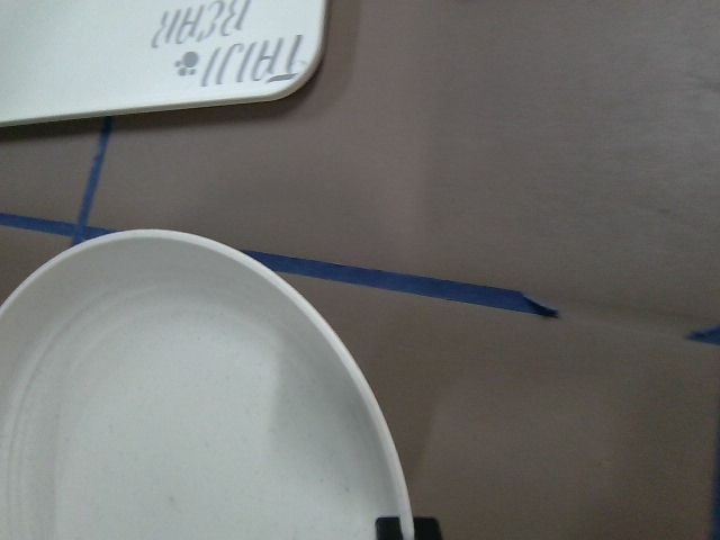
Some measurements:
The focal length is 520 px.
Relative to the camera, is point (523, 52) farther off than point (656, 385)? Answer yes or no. yes
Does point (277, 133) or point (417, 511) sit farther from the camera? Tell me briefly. Point (277, 133) is further away.
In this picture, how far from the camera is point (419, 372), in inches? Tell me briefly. That's 10.2 inches.
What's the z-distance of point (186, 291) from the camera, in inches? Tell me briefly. 7.8 inches or so.
